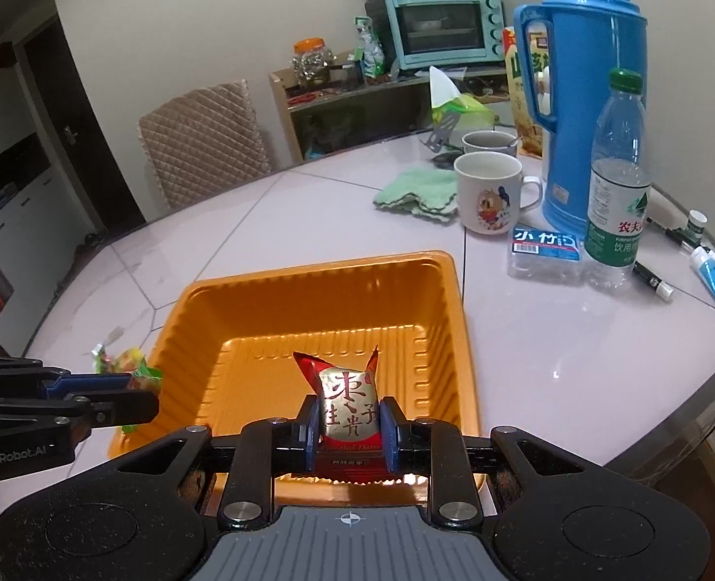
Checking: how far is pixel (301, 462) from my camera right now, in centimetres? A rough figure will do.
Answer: 9
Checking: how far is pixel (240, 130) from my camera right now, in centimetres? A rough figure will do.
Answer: 118
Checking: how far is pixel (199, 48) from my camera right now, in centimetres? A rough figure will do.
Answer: 113
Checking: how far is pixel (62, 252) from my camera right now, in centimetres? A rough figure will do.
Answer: 223
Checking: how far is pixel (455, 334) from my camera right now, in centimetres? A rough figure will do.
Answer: 25
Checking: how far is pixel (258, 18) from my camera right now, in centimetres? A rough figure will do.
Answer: 111
